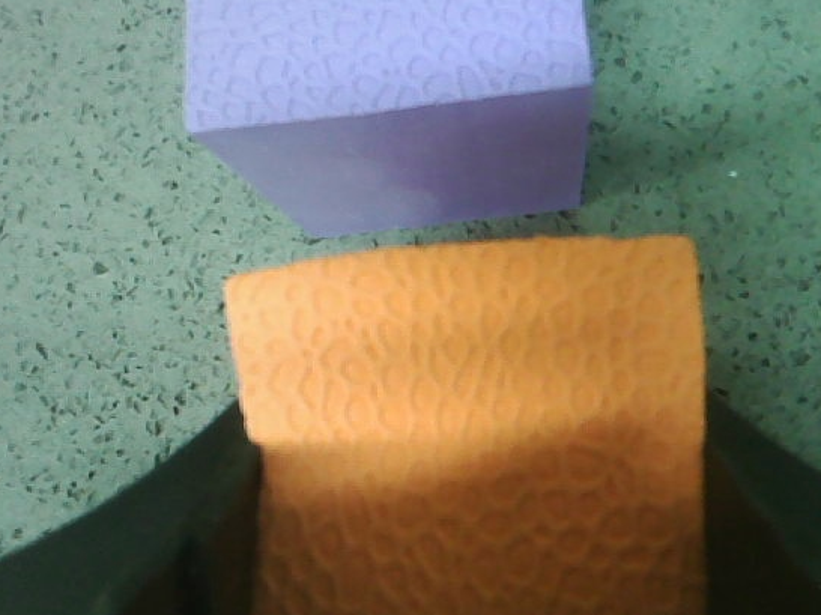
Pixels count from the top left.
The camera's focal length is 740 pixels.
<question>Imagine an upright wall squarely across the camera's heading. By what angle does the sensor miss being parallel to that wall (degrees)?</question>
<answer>75</answer>
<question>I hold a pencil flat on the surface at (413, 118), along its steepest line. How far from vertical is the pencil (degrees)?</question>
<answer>2</answer>
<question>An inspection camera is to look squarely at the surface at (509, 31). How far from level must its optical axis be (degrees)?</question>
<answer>89</answer>
